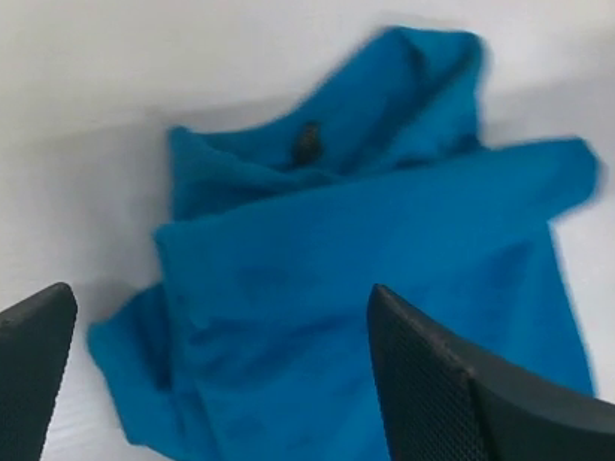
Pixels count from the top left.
Relative to the camera, is the point at (350,182) nearer than the point at (447,288)?
yes
Checking: how far is the point at (178,342) from the point at (350,182) in millimeters?
Roughly 94 millimeters in a straight line.
Tell me the distance between the camera and the point at (135,446). (in millimeters)
252 millimeters.
depth from camera for the point at (199,220)
(in millimeters)
Around 216 millimeters.
The point at (214,357) is how far from the point at (135,446) in millimeters?
It's about 65 millimeters.
Is the distance from the camera to the point at (178,342) greater than the distance to the point at (479,281)?
no
Is the point at (214,357) less than 330 millimeters from the camera?
yes
Could you work out the distance between the point at (479,281) and the point at (447,288) in millimeters?
19 millimeters or so.
